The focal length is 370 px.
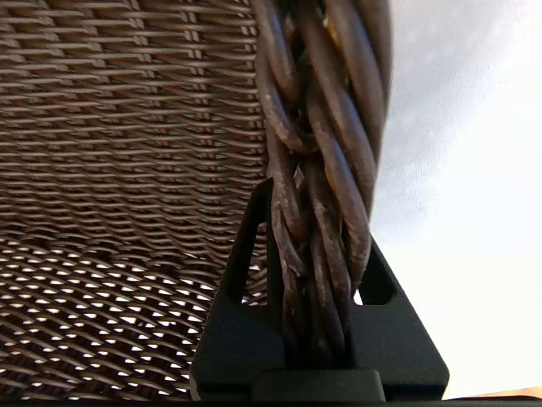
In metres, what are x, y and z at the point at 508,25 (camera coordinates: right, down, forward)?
(0.127, -0.095, 0.197)

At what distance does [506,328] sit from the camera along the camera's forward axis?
299 millimetres

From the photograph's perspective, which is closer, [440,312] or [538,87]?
[538,87]

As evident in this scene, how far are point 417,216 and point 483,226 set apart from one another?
0.045 metres

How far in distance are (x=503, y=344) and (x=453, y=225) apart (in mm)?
128

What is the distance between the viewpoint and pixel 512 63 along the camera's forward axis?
0.677ft

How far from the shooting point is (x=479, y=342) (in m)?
0.312

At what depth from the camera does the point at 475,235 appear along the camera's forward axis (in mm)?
264

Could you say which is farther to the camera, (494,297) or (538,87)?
(494,297)

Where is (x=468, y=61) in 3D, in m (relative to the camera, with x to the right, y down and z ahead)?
(0.114, -0.082, 0.212)

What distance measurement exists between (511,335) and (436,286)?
79 millimetres

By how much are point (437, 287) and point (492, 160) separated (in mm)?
109

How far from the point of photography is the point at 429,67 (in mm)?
217

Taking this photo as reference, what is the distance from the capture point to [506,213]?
251mm

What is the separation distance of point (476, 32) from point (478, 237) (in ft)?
0.456

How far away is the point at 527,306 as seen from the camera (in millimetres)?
285

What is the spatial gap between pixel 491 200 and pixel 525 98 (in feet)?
0.226

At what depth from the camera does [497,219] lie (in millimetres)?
254

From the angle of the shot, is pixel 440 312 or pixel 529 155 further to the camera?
pixel 440 312

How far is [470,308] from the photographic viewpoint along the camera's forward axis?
296mm

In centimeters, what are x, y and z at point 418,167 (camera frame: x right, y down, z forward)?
(10.0, -2.4, 25.0)
